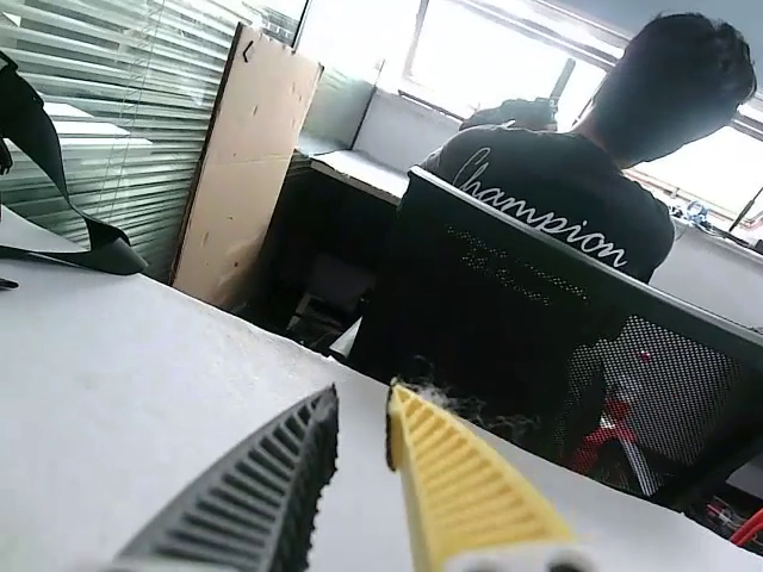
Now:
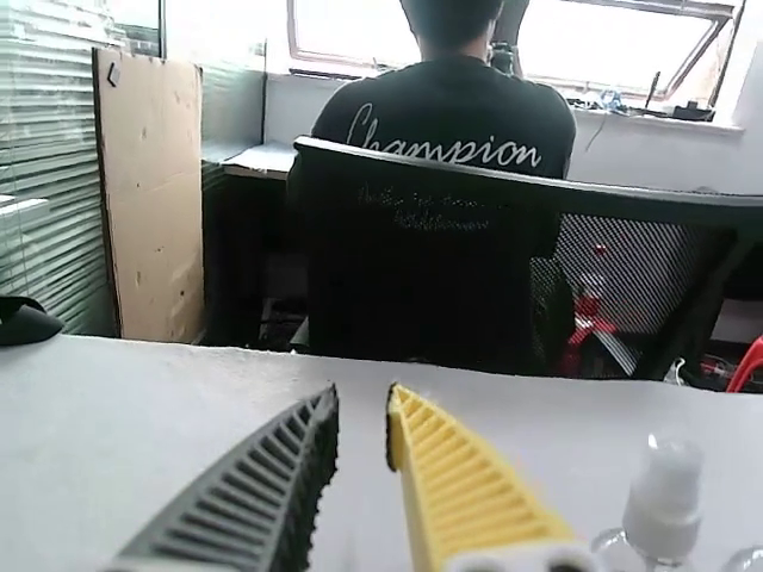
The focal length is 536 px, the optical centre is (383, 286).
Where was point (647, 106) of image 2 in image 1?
[731, 231]
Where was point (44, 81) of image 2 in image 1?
[183, 38]
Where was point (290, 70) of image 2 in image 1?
[398, 91]
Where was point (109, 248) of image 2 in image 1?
[190, 203]
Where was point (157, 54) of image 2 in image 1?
[290, 43]
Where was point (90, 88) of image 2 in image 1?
[222, 56]
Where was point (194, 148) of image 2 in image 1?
[293, 136]
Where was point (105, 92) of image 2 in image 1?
[237, 64]
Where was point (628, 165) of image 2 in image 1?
[694, 281]
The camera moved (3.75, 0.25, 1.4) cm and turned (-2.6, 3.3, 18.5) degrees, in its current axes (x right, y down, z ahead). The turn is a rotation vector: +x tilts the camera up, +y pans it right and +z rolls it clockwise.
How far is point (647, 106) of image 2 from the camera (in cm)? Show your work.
In image 1: (731, 231)
Lens distortion: small
With the camera's turn undone = (731, 231) rotated by (2.6, -3.3, -18.5) degrees = (654, 108)
Parallax in x = 654 - 647 = 7 px, too small to triangulate
Estimated depth: about 251.6 cm
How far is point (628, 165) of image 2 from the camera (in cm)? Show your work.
In image 1: (694, 281)
Lens distortion: small
With the camera's turn undone = (694, 281) rotated by (2.6, -3.3, -18.5) degrees = (635, 166)
Parallax in x = 635 - 628 = 7 px, too small to triangulate
Estimated depth: about 238.6 cm
